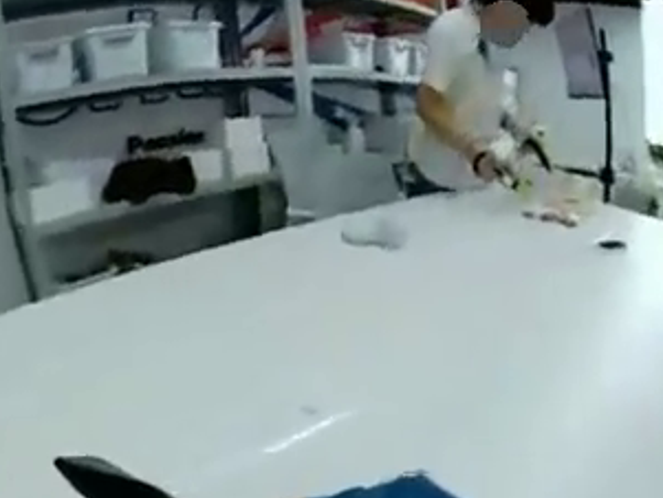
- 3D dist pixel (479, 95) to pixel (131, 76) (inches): 54
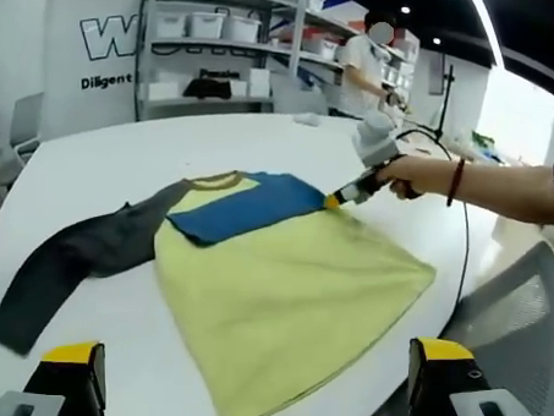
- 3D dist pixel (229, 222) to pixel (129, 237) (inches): 6
